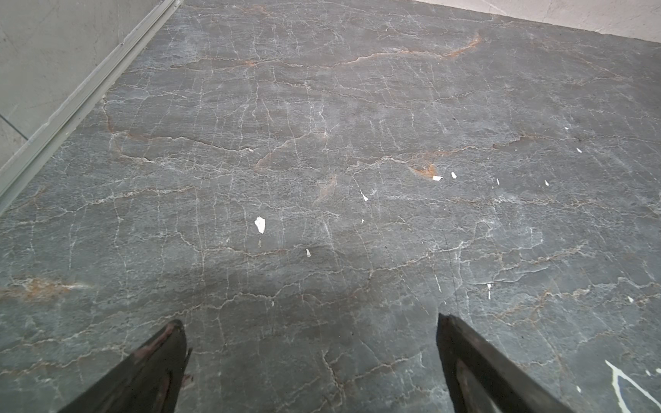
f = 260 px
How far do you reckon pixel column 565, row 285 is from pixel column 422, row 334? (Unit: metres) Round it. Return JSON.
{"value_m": 0.10}

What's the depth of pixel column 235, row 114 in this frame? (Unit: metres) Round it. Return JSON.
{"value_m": 0.20}

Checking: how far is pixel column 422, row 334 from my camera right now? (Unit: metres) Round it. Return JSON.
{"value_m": 0.14}

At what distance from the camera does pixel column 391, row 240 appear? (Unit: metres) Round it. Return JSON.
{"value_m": 0.17}

